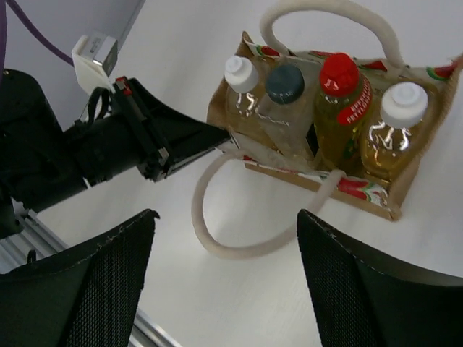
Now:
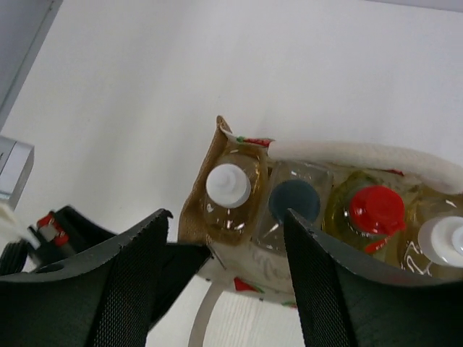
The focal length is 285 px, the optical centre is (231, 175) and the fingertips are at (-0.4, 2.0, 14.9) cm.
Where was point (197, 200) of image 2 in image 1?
[223, 97]
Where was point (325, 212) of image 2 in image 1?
[312, 97]
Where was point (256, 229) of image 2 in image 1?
[259, 109]
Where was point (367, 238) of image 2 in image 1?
[337, 105]
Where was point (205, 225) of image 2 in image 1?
[229, 118]
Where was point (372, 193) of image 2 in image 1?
[330, 60]
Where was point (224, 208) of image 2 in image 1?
[236, 92]
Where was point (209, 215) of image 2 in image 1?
[231, 107]
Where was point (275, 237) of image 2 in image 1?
[271, 111]
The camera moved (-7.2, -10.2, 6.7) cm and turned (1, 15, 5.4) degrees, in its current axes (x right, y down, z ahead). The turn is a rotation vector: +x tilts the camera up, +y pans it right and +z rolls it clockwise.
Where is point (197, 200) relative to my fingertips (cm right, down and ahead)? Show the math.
Match in image 1: (223, 97)
Lens distortion: small
Without the rotation = (223, 97) rotated by (-1, -15, -5.4) degrees = (139, 104)
Parallax in y = 104 - 200 = -96 px
Pixels from centre = 104 - 175 = -71 px
Depth = (focal length * move down - pixels from centre * move ahead) / parallax = (285 * (-10.2) - (-71) * 6.7) / (-96) = (-2907 - (-475.7)) / (-96) = -2431.3 / (-96) = 25.3 cm
Right of the camera = (x - centre x) * depth / focal length = (197 - 231) * 25.3 / 285 = -3.0 cm
Down from the camera = (y - centre y) * depth / focal length = (200 - 175) * 25.3 / 285 = 2.2 cm
From the fingertips = (right, down, depth) - fingertips = (-3.0, 2.2, 25.3) - (-0.4, 2.0, 14.9) = (-2.6, 0.2, 10.4) cm
Between the fingers? no
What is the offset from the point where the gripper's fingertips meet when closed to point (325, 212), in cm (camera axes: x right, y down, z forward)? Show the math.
Match in image 1: (312, 97)
Lens distortion: small
Without the rotation = (312, 97) rotated by (-1, -15, -5.4) degrees = (228, 101)
Parallax in y = 101 - 212 = -111 px
Pixels from centre = 101 - 175 = -74 px
Depth = (focal length * move down - pixels from centre * move ahead) / parallax = (285 * (-10.2) - (-74) * 6.7) / (-111) = (-2907 - (-495.8)) / (-111) = -2411.2 / (-111) = 21.7 cm
Right of the camera = (x - centre x) * depth / focal length = (325 - 231) * 21.7 / 285 = 7.2 cm
Down from the camera = (y - centre y) * depth / focal length = (212 - 175) * 21.7 / 285 = 2.8 cm
From the fingertips = (right, down, depth) - fingertips = (7.2, 2.8, 21.7) - (-0.4, 2.0, 14.9) = (7.6, 0.8, 6.8) cm
Between the fingers? no
